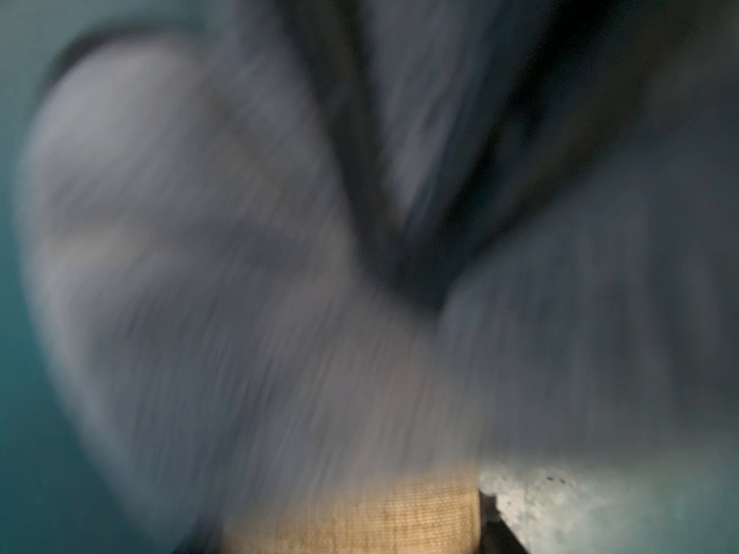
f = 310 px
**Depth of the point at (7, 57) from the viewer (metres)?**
0.144 metres.

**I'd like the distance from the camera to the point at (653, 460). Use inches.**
3.9 inches.

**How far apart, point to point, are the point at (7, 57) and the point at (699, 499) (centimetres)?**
32.9 centimetres.

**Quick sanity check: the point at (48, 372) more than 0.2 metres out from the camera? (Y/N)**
N.

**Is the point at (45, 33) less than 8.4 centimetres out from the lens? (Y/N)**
N.

